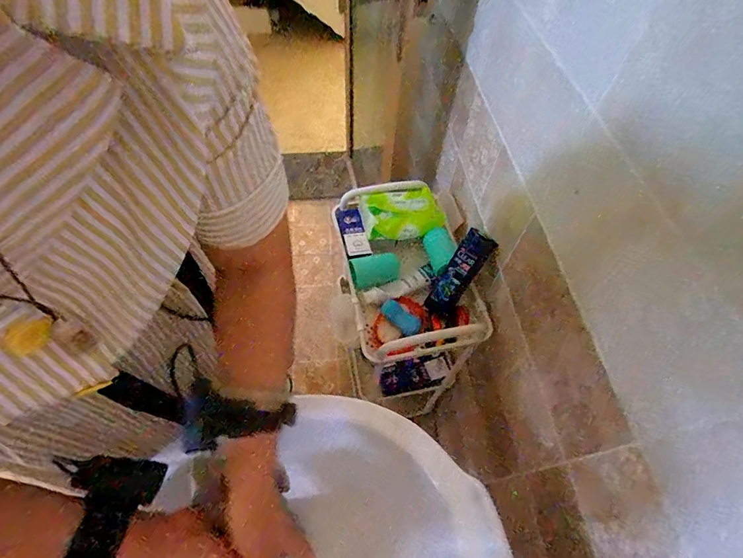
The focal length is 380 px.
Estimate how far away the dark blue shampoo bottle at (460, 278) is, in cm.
69.7
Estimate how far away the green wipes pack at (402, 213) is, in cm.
77.3
